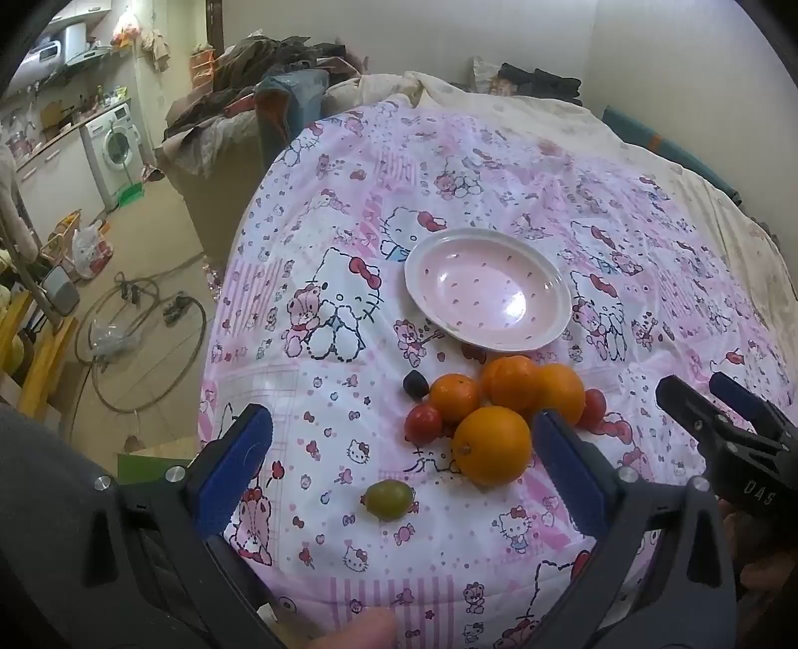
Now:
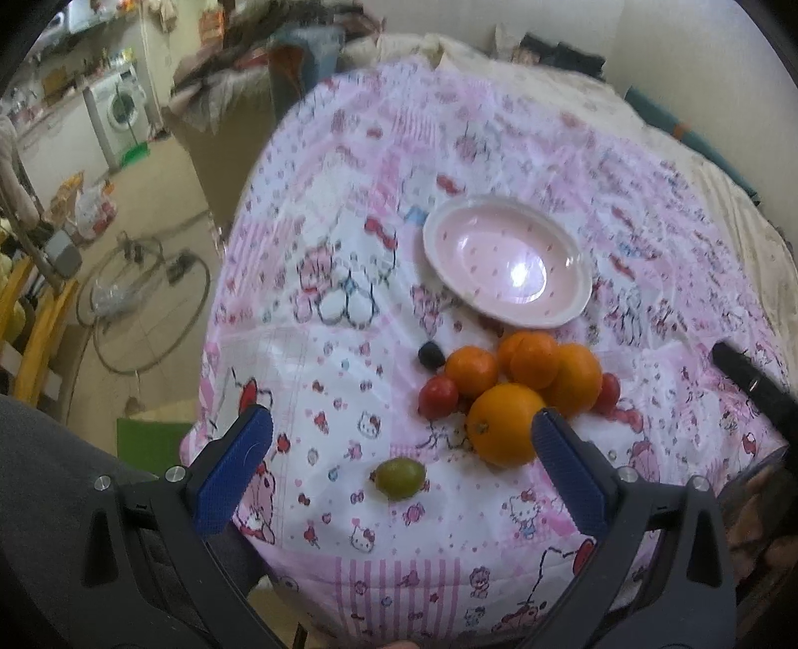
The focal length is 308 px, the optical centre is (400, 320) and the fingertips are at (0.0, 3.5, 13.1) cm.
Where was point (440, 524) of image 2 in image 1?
[430, 543]
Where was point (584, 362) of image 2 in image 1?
[565, 380]
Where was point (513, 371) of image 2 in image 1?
[493, 395]
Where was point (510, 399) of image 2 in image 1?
[492, 421]
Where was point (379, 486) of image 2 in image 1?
[370, 508]
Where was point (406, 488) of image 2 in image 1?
[395, 509]
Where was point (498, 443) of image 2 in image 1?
[484, 464]
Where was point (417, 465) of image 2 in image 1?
[405, 487]
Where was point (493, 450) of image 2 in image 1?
[479, 470]
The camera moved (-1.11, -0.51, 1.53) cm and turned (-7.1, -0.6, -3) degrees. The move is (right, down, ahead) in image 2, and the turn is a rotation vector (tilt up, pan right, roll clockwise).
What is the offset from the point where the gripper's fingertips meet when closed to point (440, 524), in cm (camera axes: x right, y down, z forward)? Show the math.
Match in image 1: (430, 543)
Lens distortion: too large to triangulate
Depth by eye ≈ 17.4 cm
Right of the camera ≈ 2.7 cm
Down from the camera ≈ 13.8 cm
Offset = (right, down, depth) − fingertips = (2.7, 13.8, 17.4) − (0.0, 3.5, 13.1) = (2.7, 10.3, 4.3) cm
If I closed now, would that point be between the fingertips? no
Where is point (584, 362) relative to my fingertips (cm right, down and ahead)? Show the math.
Match in image 1: (565, 380)
Lens distortion: too large to triangulate
Depth by eye ≈ 21.7 cm
Right of the camera ≈ 15.0 cm
Down from the camera ≈ 3.4 cm
Offset = (right, down, depth) − fingertips = (15.0, 3.4, 21.7) − (0.0, 3.5, 13.1) = (15.0, -0.1, 8.6) cm
If I closed now, would that point be between the fingertips? no
